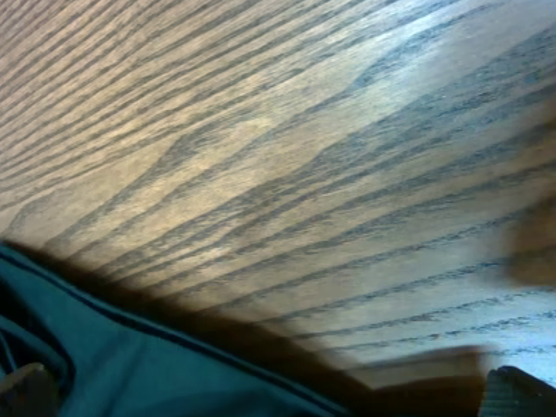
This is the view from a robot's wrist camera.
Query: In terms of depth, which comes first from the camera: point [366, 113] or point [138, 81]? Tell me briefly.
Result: Point [366, 113] is nearer.
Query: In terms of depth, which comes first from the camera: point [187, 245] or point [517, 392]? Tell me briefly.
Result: Point [517, 392] is nearer.
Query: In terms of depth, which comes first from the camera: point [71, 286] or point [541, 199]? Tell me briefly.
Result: Point [541, 199] is nearer.
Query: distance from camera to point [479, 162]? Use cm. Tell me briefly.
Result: Estimated at 11.1 cm.
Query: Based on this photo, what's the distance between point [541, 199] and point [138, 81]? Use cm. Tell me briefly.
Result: It comes to 12.4 cm.
